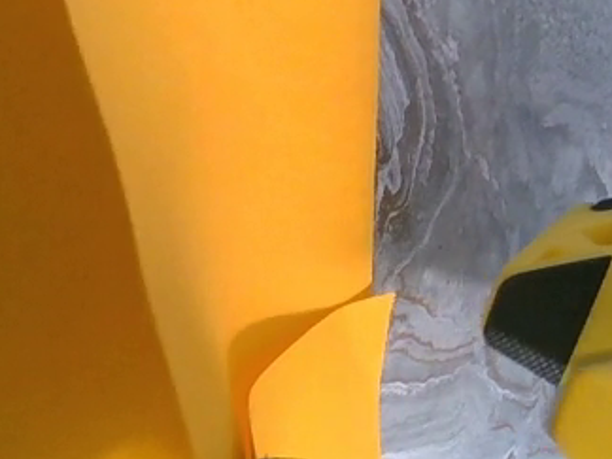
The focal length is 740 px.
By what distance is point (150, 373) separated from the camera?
0.331 ft

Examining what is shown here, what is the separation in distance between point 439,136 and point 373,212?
0.092ft

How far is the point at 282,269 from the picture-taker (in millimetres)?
123

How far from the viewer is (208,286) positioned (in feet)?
0.359

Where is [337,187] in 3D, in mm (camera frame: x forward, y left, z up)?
(131, -5, 7)

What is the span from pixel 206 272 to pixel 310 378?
0.119ft

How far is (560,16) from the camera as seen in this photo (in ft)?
0.655

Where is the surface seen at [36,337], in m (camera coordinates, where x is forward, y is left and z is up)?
(0.086, 0.032, -0.013)

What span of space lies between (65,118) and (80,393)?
35mm

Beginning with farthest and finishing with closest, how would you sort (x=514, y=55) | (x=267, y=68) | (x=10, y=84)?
(x=514, y=55)
(x=267, y=68)
(x=10, y=84)

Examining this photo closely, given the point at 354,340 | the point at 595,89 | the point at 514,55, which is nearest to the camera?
the point at 354,340

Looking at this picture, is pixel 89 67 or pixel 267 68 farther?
pixel 267 68

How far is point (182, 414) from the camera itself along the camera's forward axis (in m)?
0.104

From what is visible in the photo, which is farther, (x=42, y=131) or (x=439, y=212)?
(x=439, y=212)

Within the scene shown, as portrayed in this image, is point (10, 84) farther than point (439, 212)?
No

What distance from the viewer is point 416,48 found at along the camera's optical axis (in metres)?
0.146

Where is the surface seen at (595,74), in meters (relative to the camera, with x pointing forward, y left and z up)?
(0.228, -0.086, 0.046)

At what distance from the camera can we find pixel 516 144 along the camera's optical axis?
0.191 meters

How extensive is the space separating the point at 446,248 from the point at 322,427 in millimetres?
53

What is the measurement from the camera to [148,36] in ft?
0.305

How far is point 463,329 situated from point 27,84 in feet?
0.435

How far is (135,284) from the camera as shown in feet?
0.317

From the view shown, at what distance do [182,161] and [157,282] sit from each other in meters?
0.017
